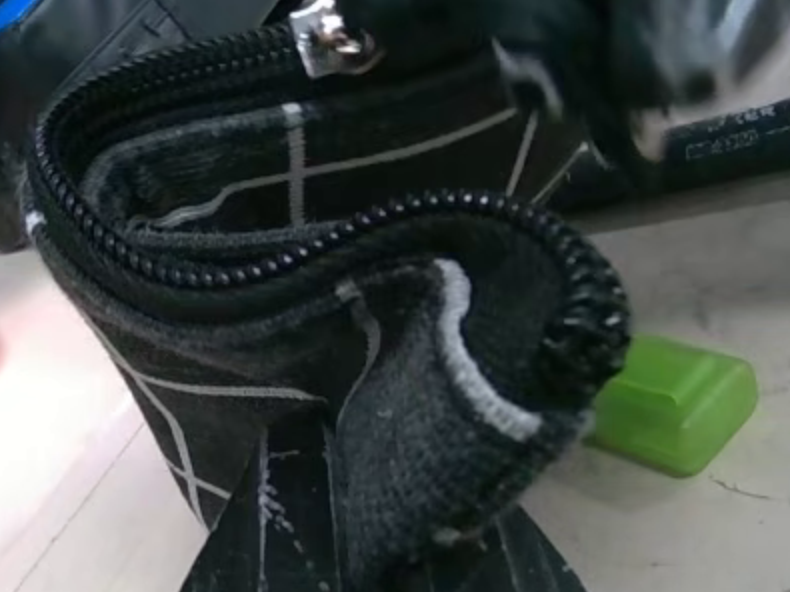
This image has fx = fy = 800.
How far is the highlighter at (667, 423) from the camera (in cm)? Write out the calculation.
Real span ≈ 2.6 cm
Opposite edges: (651, 466), (697, 349)
Apparent span = √((697 − 651)² + (466 − 349)²) = 126 px
Distance from the camera = focal length × real span / apparent span = 800 × 2.6 / 126 = 16.5 cm
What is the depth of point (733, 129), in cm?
20.8
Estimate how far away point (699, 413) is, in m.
0.151
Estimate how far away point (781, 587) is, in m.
0.128
